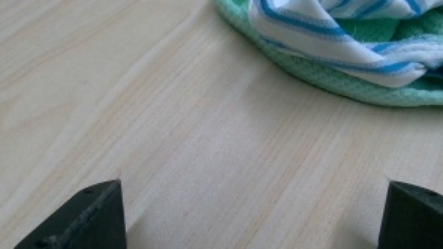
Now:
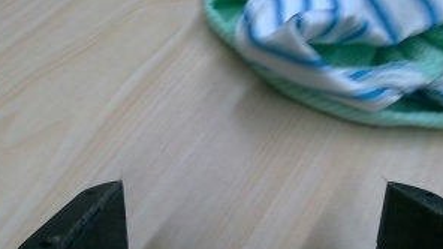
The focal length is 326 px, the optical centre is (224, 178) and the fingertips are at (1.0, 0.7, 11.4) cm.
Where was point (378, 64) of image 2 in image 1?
[399, 39]
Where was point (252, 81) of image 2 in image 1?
[264, 65]
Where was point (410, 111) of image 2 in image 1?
[434, 89]
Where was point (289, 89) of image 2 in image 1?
[304, 69]
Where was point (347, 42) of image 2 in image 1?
[367, 16]
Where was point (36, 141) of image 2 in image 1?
[38, 124]
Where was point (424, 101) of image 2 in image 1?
out of view
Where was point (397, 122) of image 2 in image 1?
[421, 100]
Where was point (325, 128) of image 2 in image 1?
[342, 110]
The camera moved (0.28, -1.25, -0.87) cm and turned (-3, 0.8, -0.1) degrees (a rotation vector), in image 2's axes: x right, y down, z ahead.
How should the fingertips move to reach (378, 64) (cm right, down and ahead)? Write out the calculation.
In image 1: (399, 39)
Lens distortion: small
Corrected for the turn = (399, 39) rotated by (3, -0.8, 0.1) degrees = (398, 20)
Parallax in y = 20 - 64 = -44 px
Pixels from centre = 20 - 178 = -158 px
Depth = (focal length * move down - pixels from centre * move ahead) / parallax = (326 * (-1.25) - (-158) * (-0.87)) / (-44) = (-407.5 - 137.46) / (-44) = -544.96 / (-44) = 12.4 cm
Right of the camera = (x - centre x) * depth / focal length = (378 - 224) * 12.4 / 326 = 5.9 cm
Down from the camera = (y - centre y) * depth / focal length = (64 - 178) * 12.4 / 326 = -4.3 cm
From the fingertips = (right, down, depth) - fingertips = (5.9, -4.3, 12.4) - (1.0, 0.7, 11.4) = (4.9, -5.0, 1.0) cm
If I closed now, would that point be between the fingertips? no
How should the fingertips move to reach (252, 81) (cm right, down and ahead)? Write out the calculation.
In image 1: (264, 65)
Lens distortion: small
Corrected for the turn = (264, 65) rotated by (3, -0.8, 0.1) degrees = (260, 46)
Parallax in y = 46 - 81 = -35 px
Pixels from centre = 46 - 178 = -132 px
Depth = (focal length * move down - pixels from centre * move ahead) / parallax = (326 * (-1.25) - (-132) * (-0.87)) / (-35) = (-407.5 - 114.84) / (-35) = -522.34 / (-35) = 14.9 cm
Right of the camera = (x - centre x) * depth / focal length = (252 - 224) * 14.9 / 326 = 1.3 cm
Down from the camera = (y - centre y) * depth / focal length = (81 - 178) * 14.9 / 326 = -4.4 cm
From the fingertips = (right, down, depth) - fingertips = (1.3, -4.4, 14.9) - (1.0, 0.7, 11.4) = (0.3, -5.1, 3.5) cm
If I closed now, would that point be between the fingertips? no
